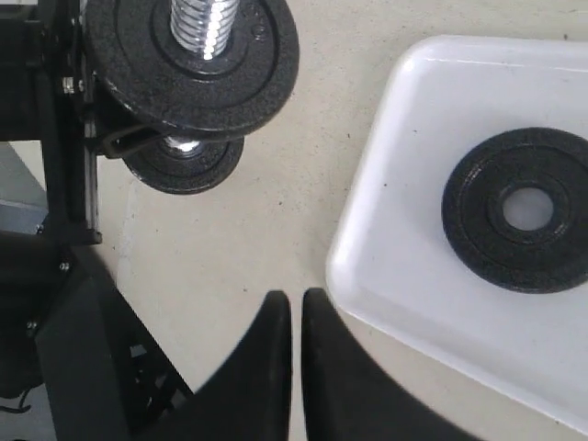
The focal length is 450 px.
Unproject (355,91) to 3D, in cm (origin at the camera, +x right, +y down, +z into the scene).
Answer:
(4.8, -8.4, 34.6)

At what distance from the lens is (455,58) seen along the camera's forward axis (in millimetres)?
305

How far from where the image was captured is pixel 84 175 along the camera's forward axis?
0.700 feet

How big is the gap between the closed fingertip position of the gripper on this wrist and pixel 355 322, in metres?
0.198

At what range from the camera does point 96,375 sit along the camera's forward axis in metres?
0.449

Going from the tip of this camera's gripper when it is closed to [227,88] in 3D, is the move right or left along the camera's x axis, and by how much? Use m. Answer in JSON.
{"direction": "left", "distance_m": 0.028}

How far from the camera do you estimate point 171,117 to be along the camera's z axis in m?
0.175

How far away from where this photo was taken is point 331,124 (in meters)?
0.351

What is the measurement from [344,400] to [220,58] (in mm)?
149

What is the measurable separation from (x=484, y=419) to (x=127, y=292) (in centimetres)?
32.8

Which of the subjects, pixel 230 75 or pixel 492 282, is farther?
pixel 492 282

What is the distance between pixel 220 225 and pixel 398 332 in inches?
7.01

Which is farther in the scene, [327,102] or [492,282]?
[327,102]

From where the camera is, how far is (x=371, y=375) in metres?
0.078

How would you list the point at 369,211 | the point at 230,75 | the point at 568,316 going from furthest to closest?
the point at 369,211 > the point at 568,316 > the point at 230,75

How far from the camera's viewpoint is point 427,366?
27.7 centimetres

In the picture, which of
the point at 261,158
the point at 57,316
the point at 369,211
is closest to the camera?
the point at 369,211

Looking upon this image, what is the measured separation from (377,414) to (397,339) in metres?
0.236

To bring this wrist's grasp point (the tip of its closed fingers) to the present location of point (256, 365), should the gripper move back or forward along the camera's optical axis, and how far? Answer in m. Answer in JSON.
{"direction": "back", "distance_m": 0.039}

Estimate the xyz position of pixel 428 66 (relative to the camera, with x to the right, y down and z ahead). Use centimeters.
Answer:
(9.4, -9.3, 31.5)

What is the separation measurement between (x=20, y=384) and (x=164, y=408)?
146 mm

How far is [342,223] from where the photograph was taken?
320 millimetres

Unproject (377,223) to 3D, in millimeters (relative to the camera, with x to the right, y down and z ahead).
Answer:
(58, 15, 313)

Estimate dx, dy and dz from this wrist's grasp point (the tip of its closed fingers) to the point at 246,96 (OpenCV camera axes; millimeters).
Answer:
(-21, -77, 67)

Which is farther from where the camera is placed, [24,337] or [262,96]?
[24,337]

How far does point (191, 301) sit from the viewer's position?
0.394 metres
